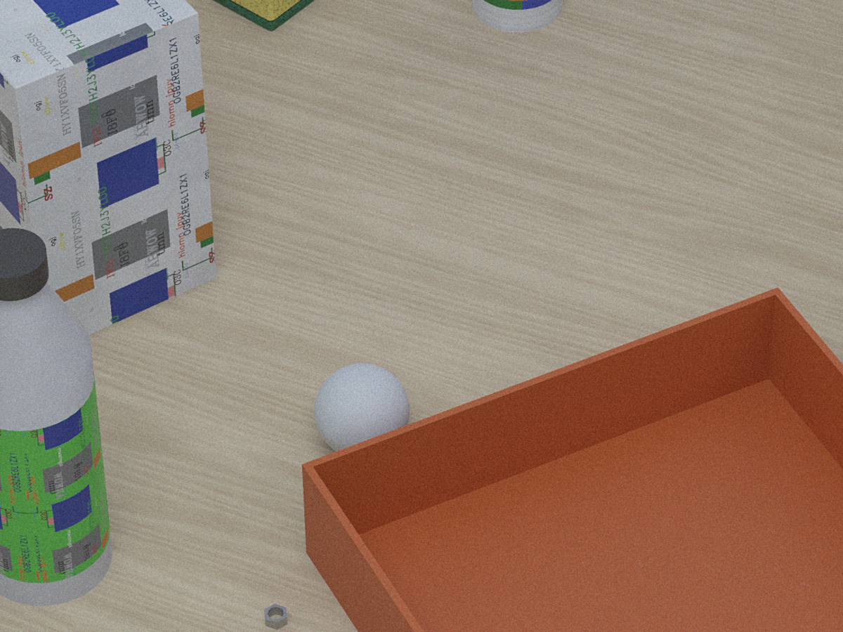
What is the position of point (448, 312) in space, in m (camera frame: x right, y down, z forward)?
(0.013, -0.002, 1.744)

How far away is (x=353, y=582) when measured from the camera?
1.58m

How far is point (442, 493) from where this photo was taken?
5.404ft

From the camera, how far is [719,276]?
175.9 centimetres

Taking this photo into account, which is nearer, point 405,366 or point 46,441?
point 46,441

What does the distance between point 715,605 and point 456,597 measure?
113 mm

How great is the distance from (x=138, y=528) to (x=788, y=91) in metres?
0.43

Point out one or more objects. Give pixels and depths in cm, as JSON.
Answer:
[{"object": "ball", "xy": [360, 405], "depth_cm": 164.6}]

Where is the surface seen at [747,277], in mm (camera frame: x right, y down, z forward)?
(156, -18, 1758)

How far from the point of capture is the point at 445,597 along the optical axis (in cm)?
161.1

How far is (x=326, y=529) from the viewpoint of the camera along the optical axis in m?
1.59

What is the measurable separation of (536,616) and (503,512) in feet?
0.21

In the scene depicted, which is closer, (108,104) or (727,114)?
(108,104)

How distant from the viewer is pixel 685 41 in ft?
6.18

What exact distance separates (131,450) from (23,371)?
0.17m

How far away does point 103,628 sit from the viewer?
5.263 ft

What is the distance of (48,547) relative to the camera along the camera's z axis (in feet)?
5.21

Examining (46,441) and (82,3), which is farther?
(82,3)
